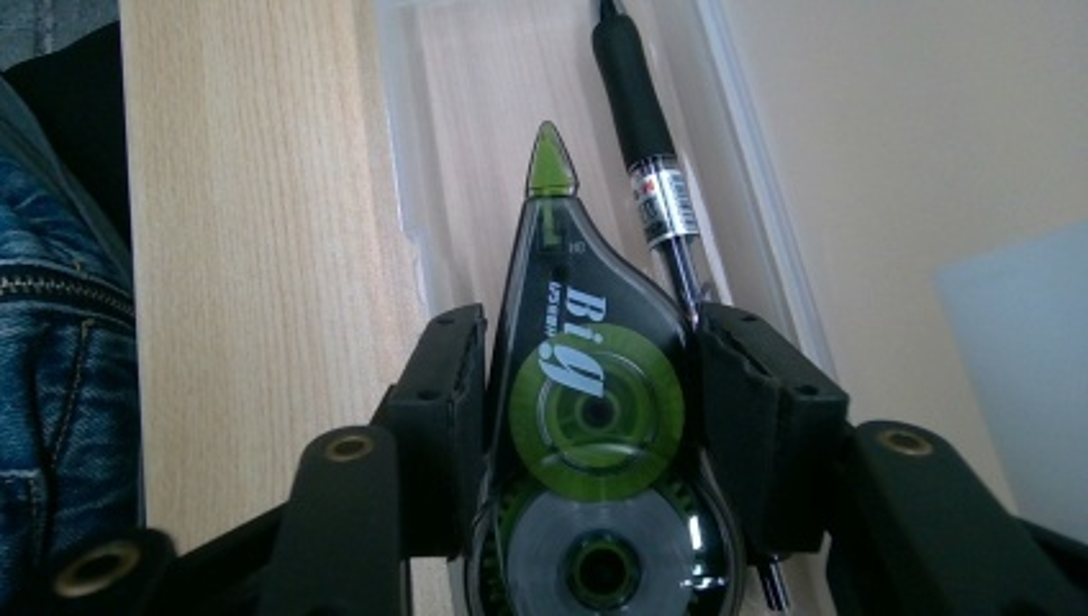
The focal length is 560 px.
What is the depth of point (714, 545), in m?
0.086
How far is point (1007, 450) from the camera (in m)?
0.117
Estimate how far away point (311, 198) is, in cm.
13.8
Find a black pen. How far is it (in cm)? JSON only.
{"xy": [671, 224], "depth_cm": 11.9}
